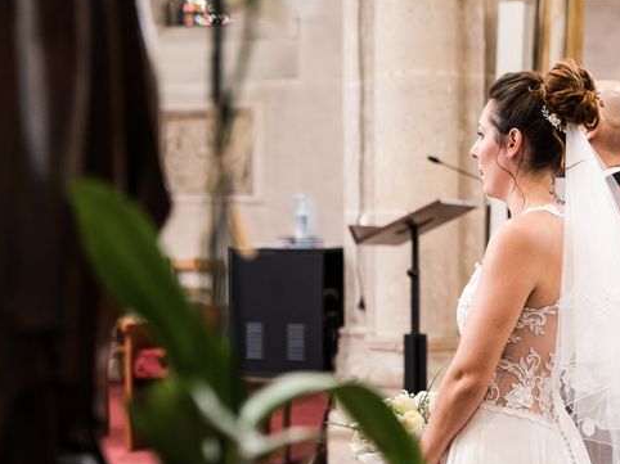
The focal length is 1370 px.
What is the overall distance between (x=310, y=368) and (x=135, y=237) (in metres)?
6.97

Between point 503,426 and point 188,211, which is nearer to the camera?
point 503,426

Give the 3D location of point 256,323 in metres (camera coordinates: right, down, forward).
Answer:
(-0.33, 0.57, 8.56)

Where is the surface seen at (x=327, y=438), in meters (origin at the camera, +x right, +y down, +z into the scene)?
(0.09, 1.03, 6.81)

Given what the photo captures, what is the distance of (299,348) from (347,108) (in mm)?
1978

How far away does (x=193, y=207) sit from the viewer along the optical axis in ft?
39.7

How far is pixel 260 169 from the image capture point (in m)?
12.0

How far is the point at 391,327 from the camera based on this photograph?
674 cm

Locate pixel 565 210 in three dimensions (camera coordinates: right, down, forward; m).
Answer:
(0.69, -0.06, 3.69)

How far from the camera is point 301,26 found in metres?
11.7

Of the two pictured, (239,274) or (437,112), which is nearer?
(437,112)

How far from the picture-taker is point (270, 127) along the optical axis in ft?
39.5

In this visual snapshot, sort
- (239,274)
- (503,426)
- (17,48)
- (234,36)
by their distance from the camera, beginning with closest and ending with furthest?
(17,48)
(234,36)
(503,426)
(239,274)

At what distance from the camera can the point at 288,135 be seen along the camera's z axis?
470 inches

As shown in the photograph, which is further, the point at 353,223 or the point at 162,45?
the point at 162,45

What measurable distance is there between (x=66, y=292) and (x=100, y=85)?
0.25 metres

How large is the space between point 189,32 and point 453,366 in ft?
29.9

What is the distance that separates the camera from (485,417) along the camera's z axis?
3.52m

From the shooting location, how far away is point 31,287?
146cm

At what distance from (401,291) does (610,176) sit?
2.52 metres

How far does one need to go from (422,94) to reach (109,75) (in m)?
5.21

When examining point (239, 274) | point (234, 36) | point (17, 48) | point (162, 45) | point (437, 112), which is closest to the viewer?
point (17, 48)

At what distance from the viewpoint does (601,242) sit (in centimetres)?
369
